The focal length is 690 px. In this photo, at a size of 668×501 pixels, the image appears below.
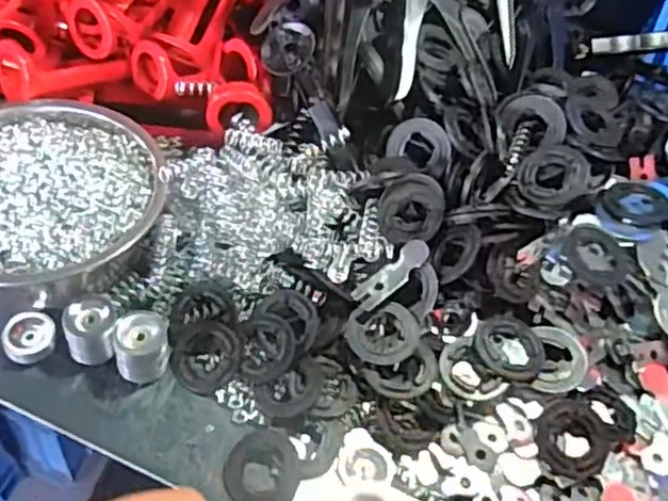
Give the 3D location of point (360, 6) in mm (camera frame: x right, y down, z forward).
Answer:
(22, -210, 584)

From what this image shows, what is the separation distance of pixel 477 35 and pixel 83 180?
343 millimetres

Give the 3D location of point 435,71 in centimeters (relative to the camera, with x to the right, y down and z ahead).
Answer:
(8.0, -14.3, 55.1)

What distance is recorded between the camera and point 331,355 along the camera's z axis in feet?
1.588

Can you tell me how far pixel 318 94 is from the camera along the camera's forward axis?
1.782 ft

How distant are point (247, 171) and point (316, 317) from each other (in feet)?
0.392

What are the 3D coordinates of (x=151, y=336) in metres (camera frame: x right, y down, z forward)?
(-0.123, 0.057, 0.455)

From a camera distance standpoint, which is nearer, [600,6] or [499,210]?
[499,210]

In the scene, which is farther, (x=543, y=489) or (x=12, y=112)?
(x=12, y=112)

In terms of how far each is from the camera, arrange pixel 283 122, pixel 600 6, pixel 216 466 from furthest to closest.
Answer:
pixel 600 6, pixel 283 122, pixel 216 466

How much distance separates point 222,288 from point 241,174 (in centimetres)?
8.5

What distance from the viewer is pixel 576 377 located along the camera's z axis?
1.591 feet

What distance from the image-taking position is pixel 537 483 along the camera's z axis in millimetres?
463

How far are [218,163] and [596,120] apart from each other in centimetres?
29.8

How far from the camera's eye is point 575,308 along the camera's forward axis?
1.727ft

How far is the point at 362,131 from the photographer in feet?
1.985

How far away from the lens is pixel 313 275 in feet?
1.600

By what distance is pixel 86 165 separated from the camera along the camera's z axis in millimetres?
488

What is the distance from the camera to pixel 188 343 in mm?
490

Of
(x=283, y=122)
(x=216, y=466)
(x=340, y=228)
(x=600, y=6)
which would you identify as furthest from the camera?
(x=600, y=6)

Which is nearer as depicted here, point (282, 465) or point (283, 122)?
point (282, 465)

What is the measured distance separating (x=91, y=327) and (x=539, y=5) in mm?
450

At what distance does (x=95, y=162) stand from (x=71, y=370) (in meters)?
0.149
